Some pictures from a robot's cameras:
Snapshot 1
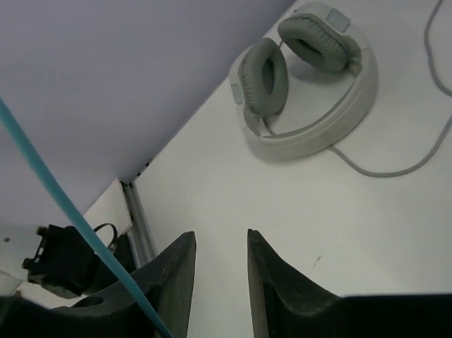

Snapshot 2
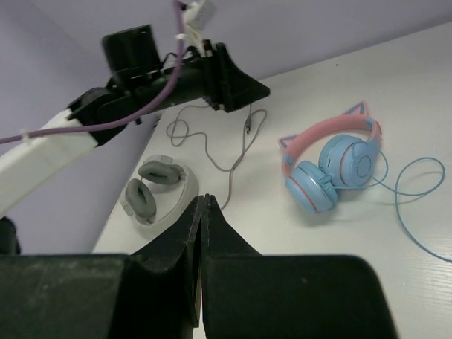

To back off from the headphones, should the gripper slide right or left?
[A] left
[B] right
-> [A] left
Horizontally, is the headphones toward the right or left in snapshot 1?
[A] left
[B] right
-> [B] right
